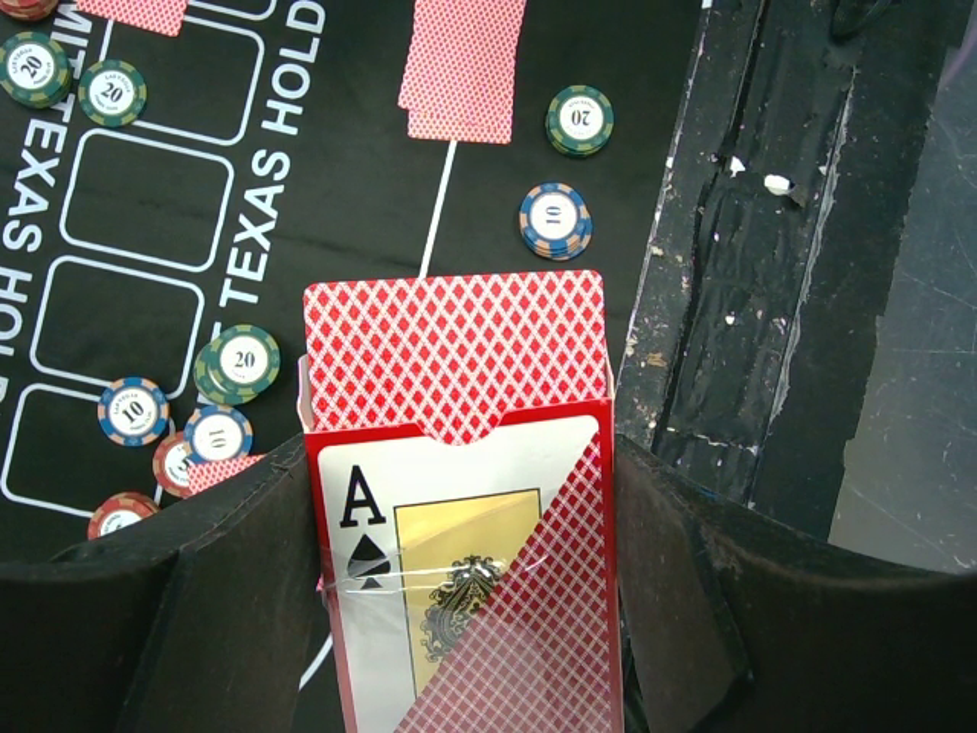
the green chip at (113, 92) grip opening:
4.1 cm.
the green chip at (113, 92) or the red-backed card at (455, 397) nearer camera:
The red-backed card.
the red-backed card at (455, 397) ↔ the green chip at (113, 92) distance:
35.7 cm.
